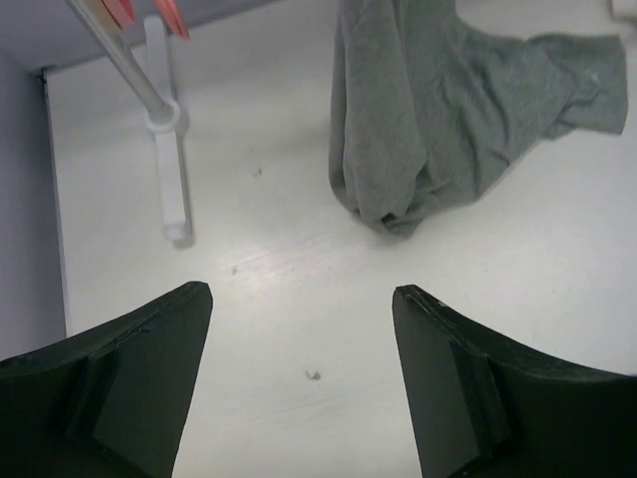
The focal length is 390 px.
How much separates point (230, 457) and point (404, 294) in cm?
39.2

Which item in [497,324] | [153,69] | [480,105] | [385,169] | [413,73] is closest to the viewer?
[385,169]

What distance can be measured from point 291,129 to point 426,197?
0.680 ft

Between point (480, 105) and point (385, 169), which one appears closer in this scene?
point (385, 169)

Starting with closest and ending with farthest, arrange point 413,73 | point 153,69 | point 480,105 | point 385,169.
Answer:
point 385,169 → point 480,105 → point 413,73 → point 153,69

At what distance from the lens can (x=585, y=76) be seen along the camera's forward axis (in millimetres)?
505

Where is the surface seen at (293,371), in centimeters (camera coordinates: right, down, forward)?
(-2.8, 15.3, 44.9)

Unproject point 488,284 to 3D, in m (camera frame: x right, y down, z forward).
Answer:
(0.198, 0.053, 0.456)

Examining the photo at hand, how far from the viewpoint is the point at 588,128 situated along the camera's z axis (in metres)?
0.50

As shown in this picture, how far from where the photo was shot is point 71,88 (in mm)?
609

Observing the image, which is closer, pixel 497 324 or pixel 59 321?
pixel 497 324

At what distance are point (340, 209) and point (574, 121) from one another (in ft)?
1.04

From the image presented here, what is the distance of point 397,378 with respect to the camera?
43.5 cm

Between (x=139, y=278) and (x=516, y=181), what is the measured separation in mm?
494

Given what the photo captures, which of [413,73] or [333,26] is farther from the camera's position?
[333,26]

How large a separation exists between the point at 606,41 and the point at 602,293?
337 millimetres

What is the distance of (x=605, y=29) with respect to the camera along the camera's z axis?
53.8 cm

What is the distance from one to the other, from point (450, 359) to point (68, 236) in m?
0.58

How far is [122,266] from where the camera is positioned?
51.1 centimetres

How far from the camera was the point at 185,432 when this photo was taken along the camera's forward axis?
0.44 meters

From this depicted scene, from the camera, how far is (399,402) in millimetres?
428

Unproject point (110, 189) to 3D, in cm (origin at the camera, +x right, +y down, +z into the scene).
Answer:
(-29.3, -6.9, 54.7)

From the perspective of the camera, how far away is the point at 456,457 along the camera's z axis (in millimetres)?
84
